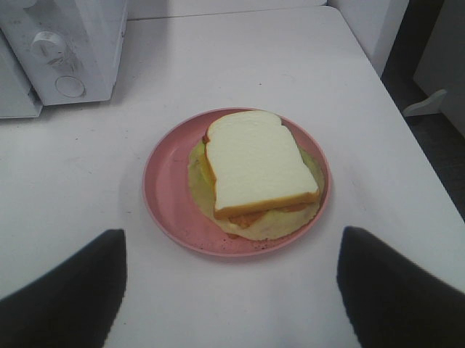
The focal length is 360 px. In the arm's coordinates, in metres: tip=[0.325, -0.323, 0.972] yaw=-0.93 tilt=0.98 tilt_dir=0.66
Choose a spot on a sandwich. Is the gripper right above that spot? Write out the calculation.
Sandwich: at (256, 164)
Where the gripper would land: below the image
Error right in the image ≈ 0.027 m
Error up in the image ≈ 0.177 m
Image right, in the arm's axes = (cos(yaw), sin(yaw)) = (cos(-0.93), sin(-0.93)) = (0.598, -0.802)
Image up, in the arm's axes = (-sin(yaw), cos(yaw)) = (0.802, 0.598)
Move = error right * image right + error up * image up = 0.027 * (0.598, -0.802) + 0.177 * (0.802, 0.598) = (0.158, 0.084) m
Goal = tip + move = (0.325, -0.323) + (0.158, 0.084) = (0.483, -0.239) m
Length of the move = sqrt(0.158^2 + 0.084^2) = 0.179 m
Lined up (within 0.02 m)? 0.179 >= 0.02, so no
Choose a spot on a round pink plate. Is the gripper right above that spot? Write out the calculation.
Round pink plate: at (161, 190)
Where the gripper would land: below the image
Error right in the image ≈ -0.081 m
Error up in the image ≈ 0.173 m
Image right, in the arm's axes = (cos(yaw), sin(yaw)) = (cos(-0.93), sin(-0.93)) = (0.598, -0.802)
Image up, in the arm's axes = (-sin(yaw), cos(yaw)) = (0.802, 0.598)
Move = error right * image right + error up * image up = -0.081 * (0.598, -0.802) + 0.173 * (0.802, 0.598) = (0.090, 0.168) m
Goal = tip + move = (0.325, -0.323) + (0.090, 0.168) = (0.415, -0.155) m
Length of the move = sqrt(0.090^2 + 0.168^2) = 0.191 m
Lined up (within 0.02 m)? 0.191 >= 0.02, so no
